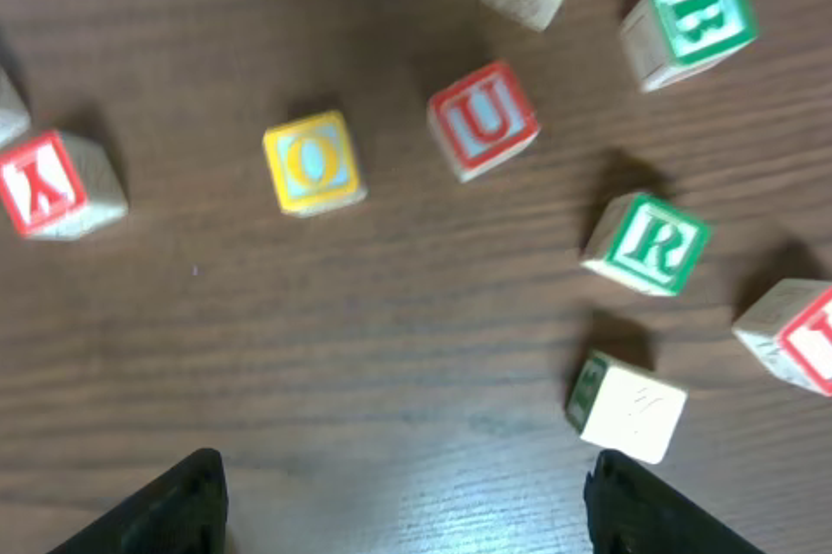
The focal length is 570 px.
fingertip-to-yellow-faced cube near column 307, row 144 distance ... 5.5 inches
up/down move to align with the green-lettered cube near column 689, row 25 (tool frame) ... Up by 2.6 inches
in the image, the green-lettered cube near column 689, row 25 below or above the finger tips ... Above
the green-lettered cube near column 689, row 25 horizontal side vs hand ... Right
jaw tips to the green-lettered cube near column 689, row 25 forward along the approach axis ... 5.6 inches
